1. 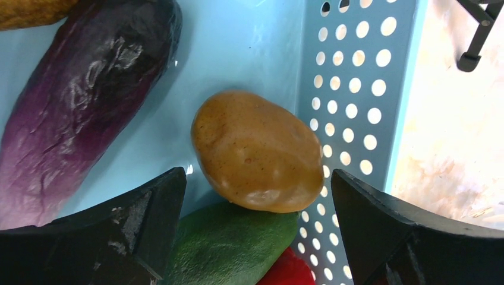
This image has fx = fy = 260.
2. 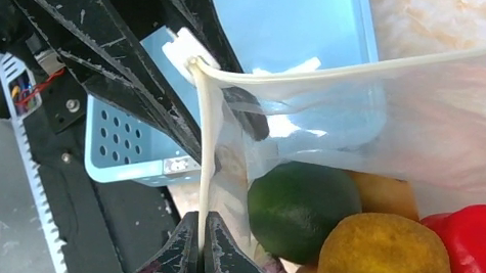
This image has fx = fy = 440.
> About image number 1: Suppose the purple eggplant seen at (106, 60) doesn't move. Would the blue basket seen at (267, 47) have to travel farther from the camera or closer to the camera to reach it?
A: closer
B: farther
A
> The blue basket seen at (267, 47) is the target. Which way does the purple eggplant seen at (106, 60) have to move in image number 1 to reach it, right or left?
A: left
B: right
B
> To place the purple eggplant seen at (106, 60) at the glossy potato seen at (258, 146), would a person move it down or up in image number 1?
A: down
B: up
A
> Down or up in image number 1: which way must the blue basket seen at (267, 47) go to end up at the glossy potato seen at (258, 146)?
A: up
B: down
B
